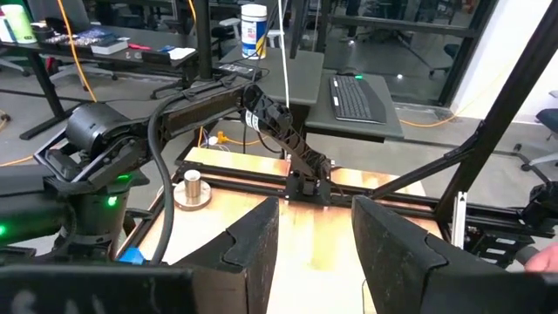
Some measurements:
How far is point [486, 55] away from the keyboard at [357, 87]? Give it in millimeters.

2598 mm

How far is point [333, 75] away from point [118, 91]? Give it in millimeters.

2958 mm

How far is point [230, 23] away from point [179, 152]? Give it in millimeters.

1526 mm

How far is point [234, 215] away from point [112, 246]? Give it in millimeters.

428 mm

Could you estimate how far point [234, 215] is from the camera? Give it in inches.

28.8 in

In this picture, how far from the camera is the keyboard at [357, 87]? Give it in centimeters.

128.9 cm

